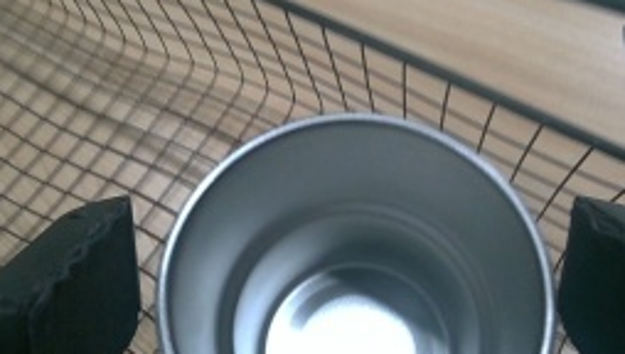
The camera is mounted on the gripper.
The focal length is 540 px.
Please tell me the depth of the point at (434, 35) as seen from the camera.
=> 24.6 cm
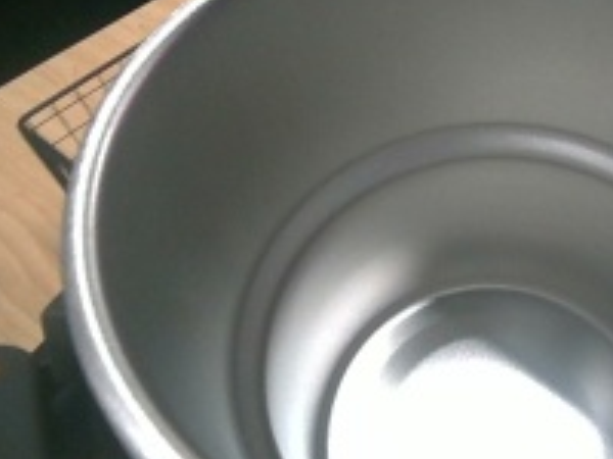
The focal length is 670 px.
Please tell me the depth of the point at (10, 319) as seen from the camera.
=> 37.5 cm
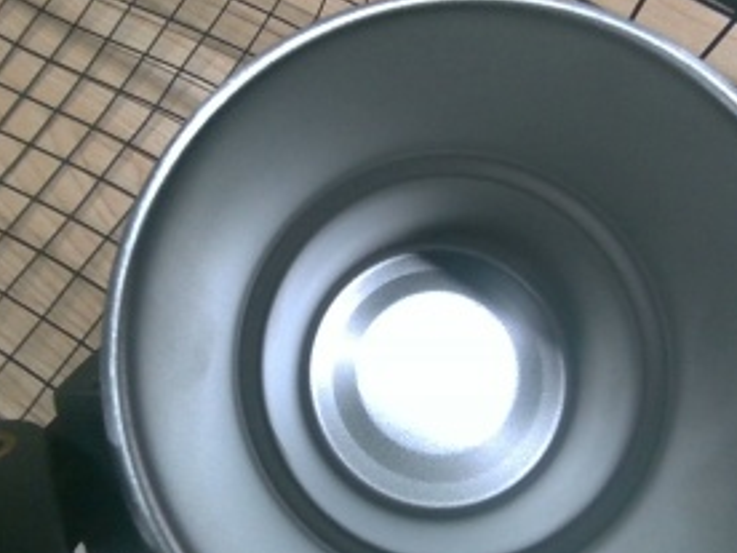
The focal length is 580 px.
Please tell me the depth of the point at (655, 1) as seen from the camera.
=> 16.3 cm
